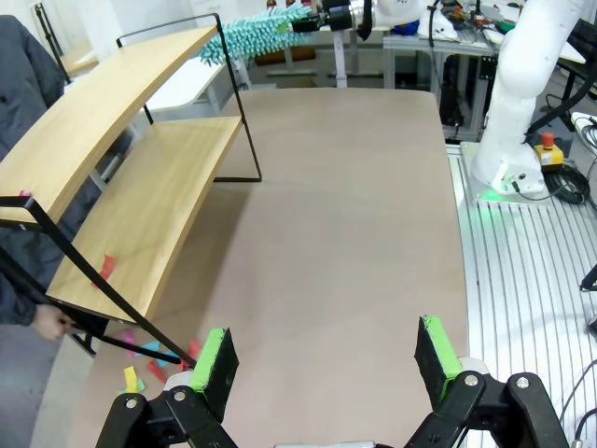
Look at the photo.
**Question:** What depth would a depth sensor at the camera report for the spot at (x=412, y=191)?
**Answer:** 63.6 centimeters

**Question:** What depth would a depth sensor at the camera report for the spot at (x=154, y=352)?
**Answer:** 48.5 centimeters

**Question:** What depth would a depth sensor at the camera report for the spot at (x=268, y=22)?
**Answer:** 68.9 centimeters

**Question:** What depth would a depth sensor at the camera report for the spot at (x=238, y=22)?
**Answer:** 70.5 centimeters

**Question:** What depth would a depth sensor at the camera report for the spot at (x=478, y=187)?
**Answer:** 80.3 centimeters

**Question:** What depth would a depth sensor at the camera report for the spot at (x=464, y=125)?
**Answer:** 199.6 centimeters

**Question:** Camera distance of the spot at (x=287, y=126)?
**Answer:** 82.3 centimeters

**Question:** Can you estimate how far the spot at (x=464, y=125) is from the spot at (x=287, y=126)?
**Answer:** 166.8 centimeters

